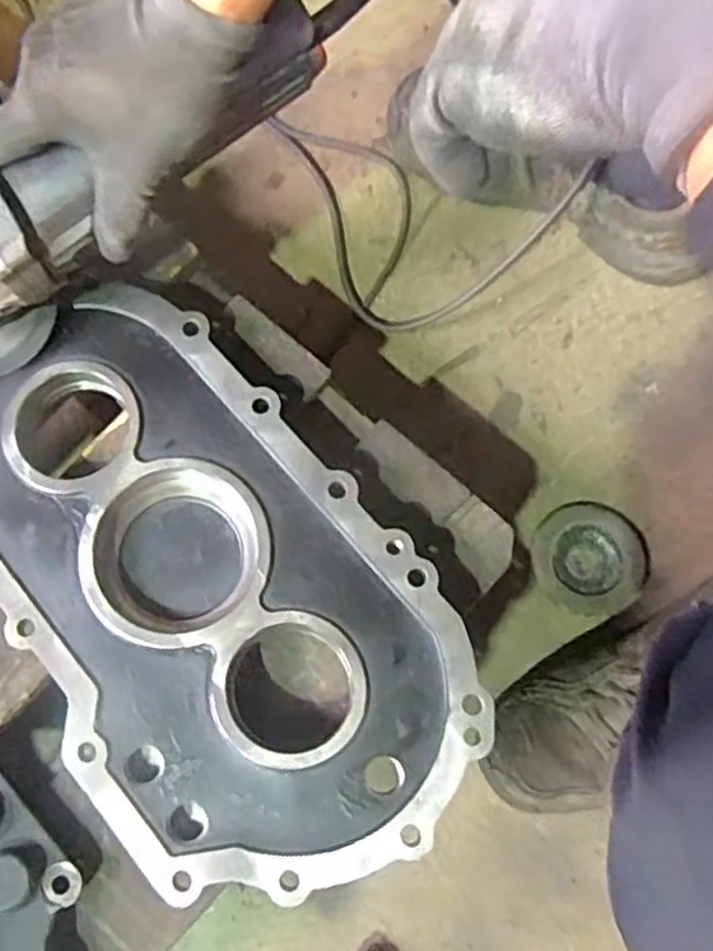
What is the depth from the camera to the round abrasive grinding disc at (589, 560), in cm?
63.8
